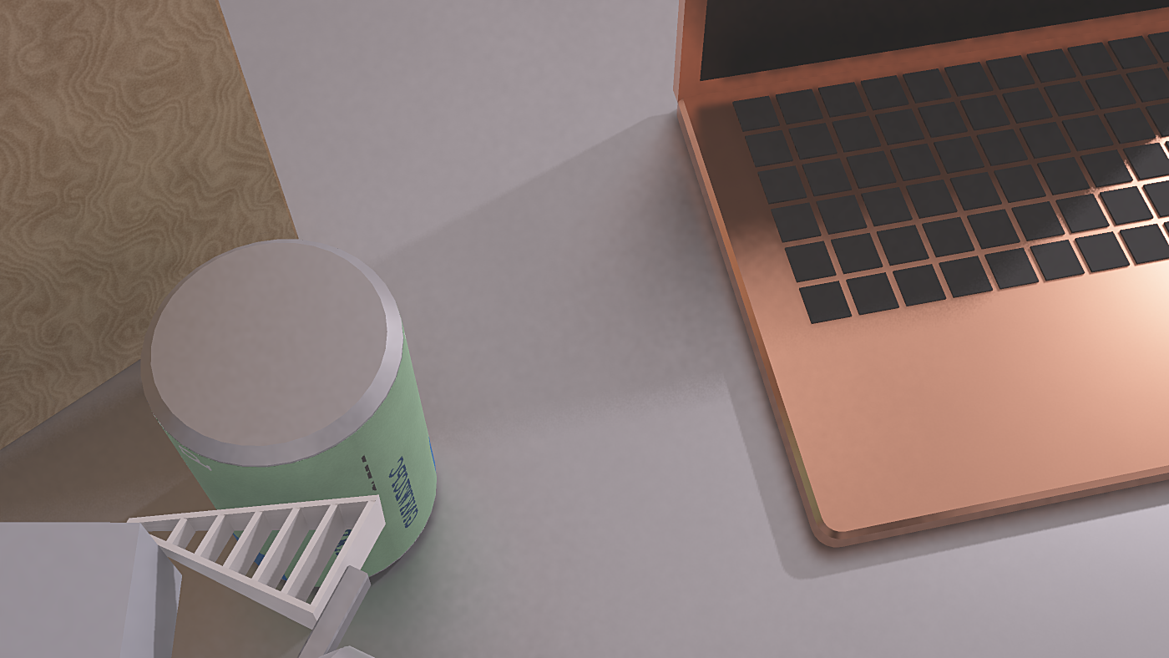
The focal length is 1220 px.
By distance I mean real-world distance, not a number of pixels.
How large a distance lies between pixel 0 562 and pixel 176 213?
0.170 metres

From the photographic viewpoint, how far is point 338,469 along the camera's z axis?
1.132ft

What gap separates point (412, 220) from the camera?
50.0 centimetres

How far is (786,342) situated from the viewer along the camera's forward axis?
0.459 meters

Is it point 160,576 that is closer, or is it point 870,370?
point 160,576

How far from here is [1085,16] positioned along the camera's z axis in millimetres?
530

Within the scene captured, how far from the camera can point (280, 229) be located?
470mm

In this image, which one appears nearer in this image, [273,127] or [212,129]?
[212,129]

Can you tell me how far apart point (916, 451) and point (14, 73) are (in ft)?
1.034

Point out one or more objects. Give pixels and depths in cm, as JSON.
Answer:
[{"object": "can", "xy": [293, 389], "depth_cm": 33.7}]

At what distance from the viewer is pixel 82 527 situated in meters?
0.287

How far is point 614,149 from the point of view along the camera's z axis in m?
0.519

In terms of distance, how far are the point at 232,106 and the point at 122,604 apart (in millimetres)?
187

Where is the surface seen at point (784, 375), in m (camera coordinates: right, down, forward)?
(0.074, 0.017, 0.452)

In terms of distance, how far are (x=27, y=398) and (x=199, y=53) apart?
0.483 feet

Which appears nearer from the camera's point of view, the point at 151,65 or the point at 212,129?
the point at 151,65

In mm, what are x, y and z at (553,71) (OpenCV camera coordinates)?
(-14, -114, 541)

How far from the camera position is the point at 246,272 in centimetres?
35.6
